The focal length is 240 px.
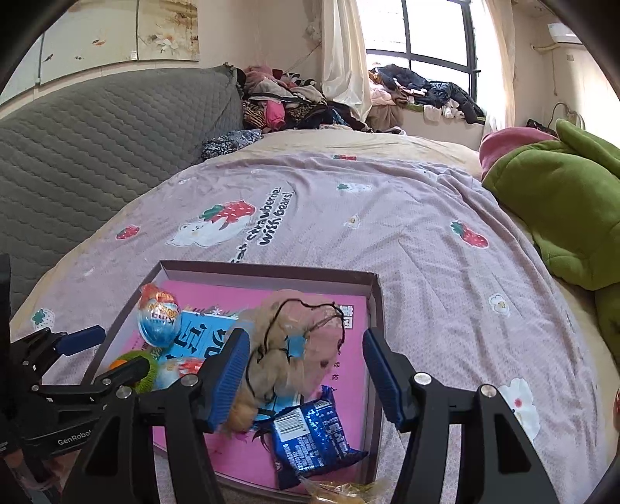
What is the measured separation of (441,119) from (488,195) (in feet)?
7.311

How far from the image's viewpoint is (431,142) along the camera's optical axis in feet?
3.384

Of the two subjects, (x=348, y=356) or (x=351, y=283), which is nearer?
(x=348, y=356)

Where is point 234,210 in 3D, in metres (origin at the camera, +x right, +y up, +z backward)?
(-0.146, 0.120, -0.448)

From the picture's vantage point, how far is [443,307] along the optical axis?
0.242 metres

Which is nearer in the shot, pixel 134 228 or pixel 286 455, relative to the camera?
pixel 286 455

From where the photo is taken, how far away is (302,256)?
0.333 metres

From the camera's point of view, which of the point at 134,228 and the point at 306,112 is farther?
the point at 306,112

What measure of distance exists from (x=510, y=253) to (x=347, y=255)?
287 millimetres

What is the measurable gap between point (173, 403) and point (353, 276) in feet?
0.740

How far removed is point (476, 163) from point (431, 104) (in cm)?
172.7

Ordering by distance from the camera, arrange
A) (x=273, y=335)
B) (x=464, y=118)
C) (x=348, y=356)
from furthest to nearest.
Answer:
(x=464, y=118) → (x=348, y=356) → (x=273, y=335)

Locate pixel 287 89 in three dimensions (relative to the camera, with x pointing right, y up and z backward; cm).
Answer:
(-15.4, 138.3, -142.5)

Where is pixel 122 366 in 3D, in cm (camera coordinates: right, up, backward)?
(-13.7, -7.0, -12.5)

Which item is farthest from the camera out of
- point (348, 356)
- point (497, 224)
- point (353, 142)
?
point (353, 142)

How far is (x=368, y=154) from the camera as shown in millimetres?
782

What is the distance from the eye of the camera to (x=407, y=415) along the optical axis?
62mm

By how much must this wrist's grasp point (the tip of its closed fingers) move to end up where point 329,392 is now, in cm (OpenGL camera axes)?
(1.7, -6.0, -4.4)

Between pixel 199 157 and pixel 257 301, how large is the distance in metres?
1.072

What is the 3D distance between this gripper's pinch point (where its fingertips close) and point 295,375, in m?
0.063

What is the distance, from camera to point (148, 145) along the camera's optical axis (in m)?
0.711

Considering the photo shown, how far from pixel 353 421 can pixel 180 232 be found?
0.422m

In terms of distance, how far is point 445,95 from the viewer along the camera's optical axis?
5.429 ft

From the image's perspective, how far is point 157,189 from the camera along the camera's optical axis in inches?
24.69

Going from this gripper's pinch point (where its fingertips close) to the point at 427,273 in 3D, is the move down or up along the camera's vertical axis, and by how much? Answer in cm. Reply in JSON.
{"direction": "up", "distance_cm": 3.3}

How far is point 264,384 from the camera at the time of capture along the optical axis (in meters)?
0.165

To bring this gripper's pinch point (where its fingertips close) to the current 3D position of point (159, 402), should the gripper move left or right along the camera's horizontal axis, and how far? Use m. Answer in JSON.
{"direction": "left", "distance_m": 0.054}
